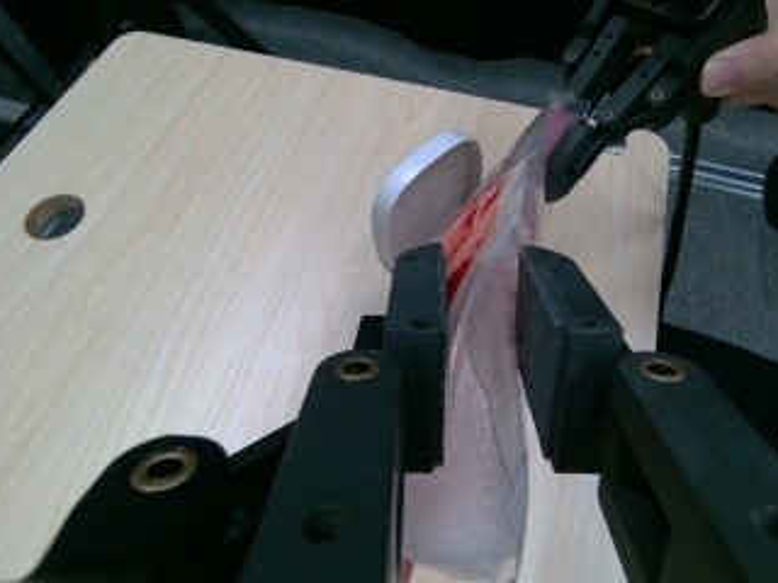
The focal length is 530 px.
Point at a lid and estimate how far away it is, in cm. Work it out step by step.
Pixel: (431, 183)
Opposite edges: (375, 242), (475, 143)
Size in pixels = √((475 − 375)² + (242 − 143)²) = 141 px
Physical size ≈ 7.5 cm
Distance from the camera = focal length × physical size ÷ size in pixels = 530 × 7.5 ÷ 141 = 28.2 cm
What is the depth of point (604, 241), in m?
0.45
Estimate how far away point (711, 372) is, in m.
0.48
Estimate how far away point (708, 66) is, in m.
0.26
